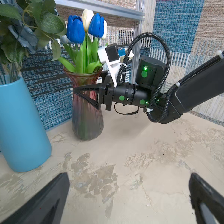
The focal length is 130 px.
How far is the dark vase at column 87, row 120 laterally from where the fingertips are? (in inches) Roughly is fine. 5 in to the left
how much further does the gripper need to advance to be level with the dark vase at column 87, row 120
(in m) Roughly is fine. 0.26 m
